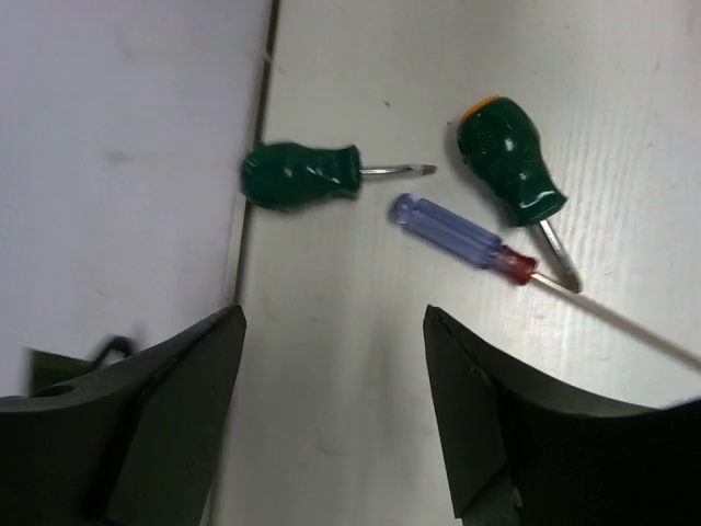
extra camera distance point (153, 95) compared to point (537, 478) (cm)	18.8
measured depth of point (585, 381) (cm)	20.2
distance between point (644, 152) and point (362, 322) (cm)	16.0
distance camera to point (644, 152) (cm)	20.3
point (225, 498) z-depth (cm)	23.0
